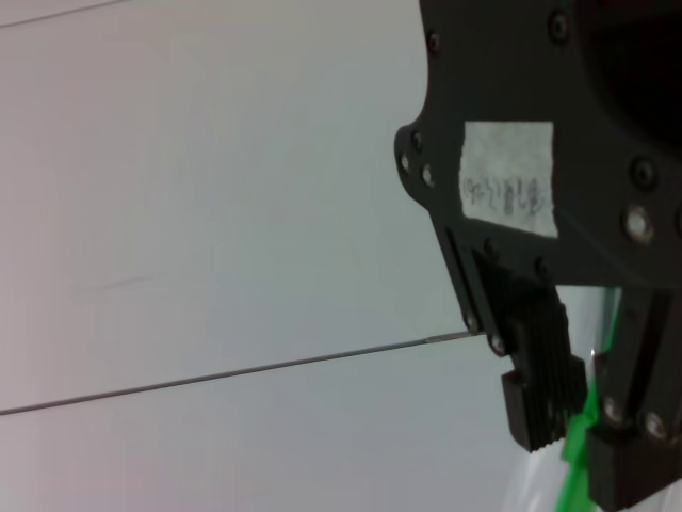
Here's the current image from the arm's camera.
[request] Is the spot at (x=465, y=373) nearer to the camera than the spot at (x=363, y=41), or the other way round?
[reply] spot at (x=465, y=373)
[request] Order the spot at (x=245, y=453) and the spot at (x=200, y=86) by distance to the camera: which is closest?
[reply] spot at (x=245, y=453)
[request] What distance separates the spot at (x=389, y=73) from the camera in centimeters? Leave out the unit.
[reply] 53.6
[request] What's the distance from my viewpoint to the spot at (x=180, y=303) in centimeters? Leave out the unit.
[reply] 51.4
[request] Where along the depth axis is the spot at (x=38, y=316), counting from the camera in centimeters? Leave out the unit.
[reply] 53.1
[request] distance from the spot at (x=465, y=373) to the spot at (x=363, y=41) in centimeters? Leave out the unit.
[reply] 28.5
